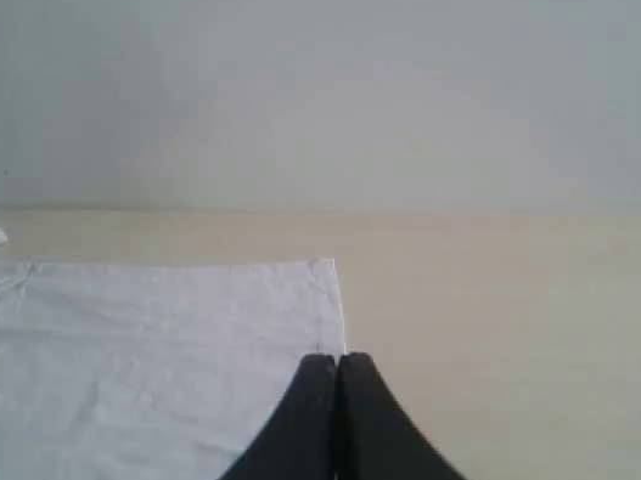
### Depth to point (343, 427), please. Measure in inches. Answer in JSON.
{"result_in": 3.8}

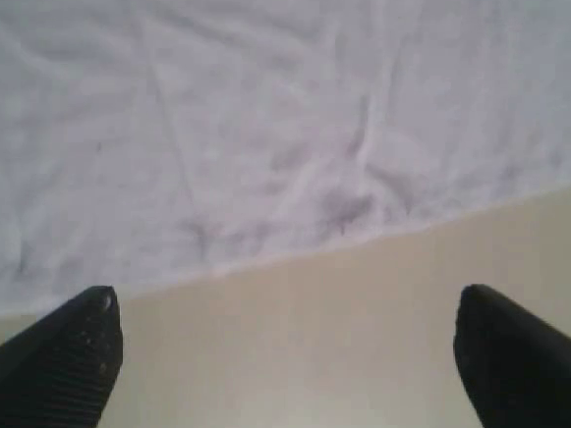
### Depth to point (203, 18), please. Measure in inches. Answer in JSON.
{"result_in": 11.2}

